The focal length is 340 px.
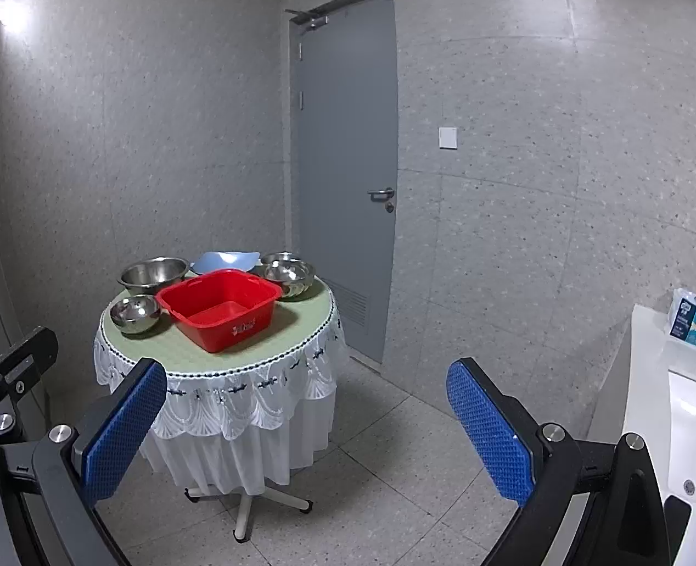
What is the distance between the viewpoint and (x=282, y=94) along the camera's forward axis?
2120 mm

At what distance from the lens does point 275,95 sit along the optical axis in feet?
6.90

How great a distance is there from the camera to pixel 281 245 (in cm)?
248.5

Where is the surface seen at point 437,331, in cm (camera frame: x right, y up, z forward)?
(45.6, -24.4, 169.0)

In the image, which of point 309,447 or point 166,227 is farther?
point 166,227

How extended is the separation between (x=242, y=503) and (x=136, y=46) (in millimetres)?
2246

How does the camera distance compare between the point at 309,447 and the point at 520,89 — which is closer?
the point at 309,447

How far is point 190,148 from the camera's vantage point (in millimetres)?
1735

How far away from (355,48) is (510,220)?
1.29 m

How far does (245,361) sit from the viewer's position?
0.61 meters

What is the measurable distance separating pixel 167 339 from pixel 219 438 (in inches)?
9.19

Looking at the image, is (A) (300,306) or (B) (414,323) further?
(B) (414,323)

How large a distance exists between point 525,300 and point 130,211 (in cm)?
197.7

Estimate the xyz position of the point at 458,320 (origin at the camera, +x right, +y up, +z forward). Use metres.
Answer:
(0.534, -0.183, 1.589)

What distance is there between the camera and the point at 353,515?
45.97 inches

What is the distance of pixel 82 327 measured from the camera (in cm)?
145.0

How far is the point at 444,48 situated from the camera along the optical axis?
1263mm
